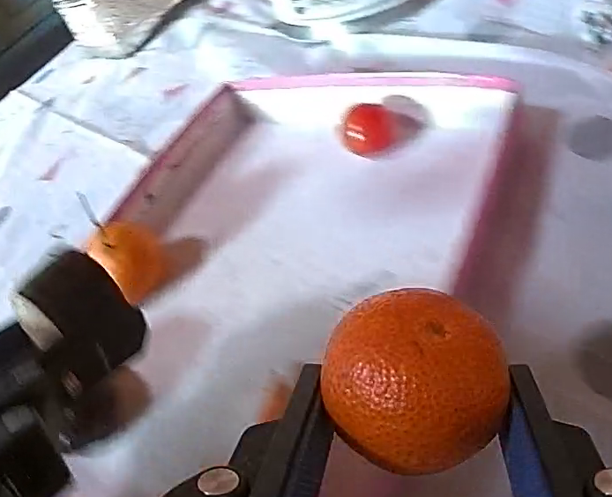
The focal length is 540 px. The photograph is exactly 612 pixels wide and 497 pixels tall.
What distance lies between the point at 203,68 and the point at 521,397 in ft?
1.321

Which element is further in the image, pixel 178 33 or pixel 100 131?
pixel 178 33

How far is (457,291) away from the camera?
183 millimetres

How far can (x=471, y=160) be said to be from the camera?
0.245m

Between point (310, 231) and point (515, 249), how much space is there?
9.5 cm

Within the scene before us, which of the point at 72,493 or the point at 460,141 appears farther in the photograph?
the point at 460,141

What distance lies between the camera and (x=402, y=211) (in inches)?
9.49

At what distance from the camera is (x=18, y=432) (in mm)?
96

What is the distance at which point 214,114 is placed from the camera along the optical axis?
12.80 inches

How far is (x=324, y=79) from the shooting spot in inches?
11.62

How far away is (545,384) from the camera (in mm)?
167

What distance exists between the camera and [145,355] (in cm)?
24.1

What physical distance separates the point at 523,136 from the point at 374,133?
74 millimetres

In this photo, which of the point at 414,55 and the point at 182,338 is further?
the point at 414,55

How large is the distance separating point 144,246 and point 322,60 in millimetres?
191

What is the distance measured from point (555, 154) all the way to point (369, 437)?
18.6cm

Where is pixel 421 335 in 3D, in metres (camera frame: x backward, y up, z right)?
(-0.101, -0.017, 0.022)

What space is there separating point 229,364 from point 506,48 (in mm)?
220

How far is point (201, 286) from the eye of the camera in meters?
0.257

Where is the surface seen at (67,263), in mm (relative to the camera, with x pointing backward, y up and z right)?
(-166, -5, -79)

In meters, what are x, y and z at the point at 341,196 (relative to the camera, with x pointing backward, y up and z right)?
(-0.262, 0.025, 0.017)

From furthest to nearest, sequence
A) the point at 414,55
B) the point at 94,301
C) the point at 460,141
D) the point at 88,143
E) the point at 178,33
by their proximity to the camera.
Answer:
the point at 178,33 > the point at 88,143 > the point at 414,55 > the point at 460,141 > the point at 94,301

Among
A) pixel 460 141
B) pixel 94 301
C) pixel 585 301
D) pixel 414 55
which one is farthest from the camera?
pixel 414 55
